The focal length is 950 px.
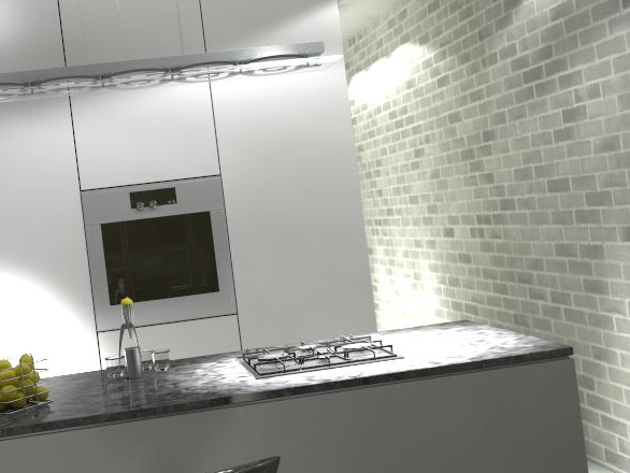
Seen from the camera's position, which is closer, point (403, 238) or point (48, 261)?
point (48, 261)

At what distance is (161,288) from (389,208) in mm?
3869

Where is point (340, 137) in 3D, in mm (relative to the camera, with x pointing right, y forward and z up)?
(126, 4870, 507)

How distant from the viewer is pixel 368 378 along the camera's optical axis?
294 centimetres

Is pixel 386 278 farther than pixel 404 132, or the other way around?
pixel 386 278

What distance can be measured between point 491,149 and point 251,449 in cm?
358

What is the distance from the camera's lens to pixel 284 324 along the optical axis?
4.81 meters

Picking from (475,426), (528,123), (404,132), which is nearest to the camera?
(475,426)

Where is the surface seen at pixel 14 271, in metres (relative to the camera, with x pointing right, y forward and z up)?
(-1.46, 4.53, -0.17)

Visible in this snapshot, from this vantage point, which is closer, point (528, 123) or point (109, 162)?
point (109, 162)

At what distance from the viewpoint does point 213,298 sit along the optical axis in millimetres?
4733

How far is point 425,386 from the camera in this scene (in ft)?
9.76

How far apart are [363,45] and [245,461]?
6029mm

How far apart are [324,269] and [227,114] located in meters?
0.92

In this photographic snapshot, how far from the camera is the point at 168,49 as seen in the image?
4681 millimetres

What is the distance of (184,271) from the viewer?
4.70 meters

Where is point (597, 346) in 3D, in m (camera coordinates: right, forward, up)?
(1.43, 5.05, -0.56)

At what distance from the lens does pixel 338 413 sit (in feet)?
9.58

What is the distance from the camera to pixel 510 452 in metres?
3.03

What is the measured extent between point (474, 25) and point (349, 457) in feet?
12.3

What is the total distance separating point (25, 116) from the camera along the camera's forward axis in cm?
453

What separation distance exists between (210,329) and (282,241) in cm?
57

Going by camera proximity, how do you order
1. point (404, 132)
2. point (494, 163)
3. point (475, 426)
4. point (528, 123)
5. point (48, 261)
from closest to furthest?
point (475, 426) → point (48, 261) → point (528, 123) → point (494, 163) → point (404, 132)
